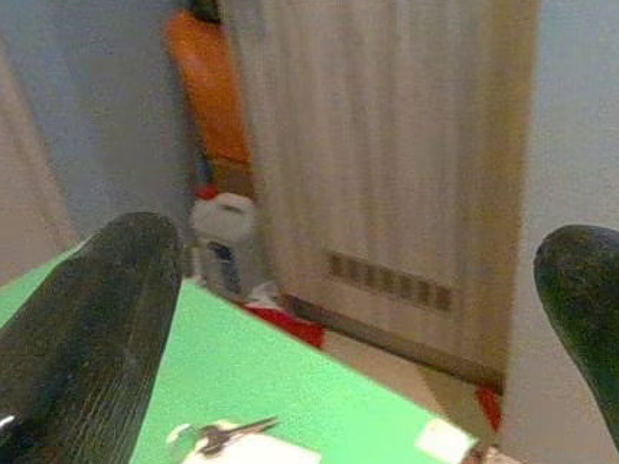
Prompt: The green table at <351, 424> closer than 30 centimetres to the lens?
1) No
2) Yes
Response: 1

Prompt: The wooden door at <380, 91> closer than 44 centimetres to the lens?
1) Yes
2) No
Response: 2

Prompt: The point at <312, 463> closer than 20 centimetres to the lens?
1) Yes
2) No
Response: 2

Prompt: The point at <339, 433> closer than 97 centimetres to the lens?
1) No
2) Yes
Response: 2

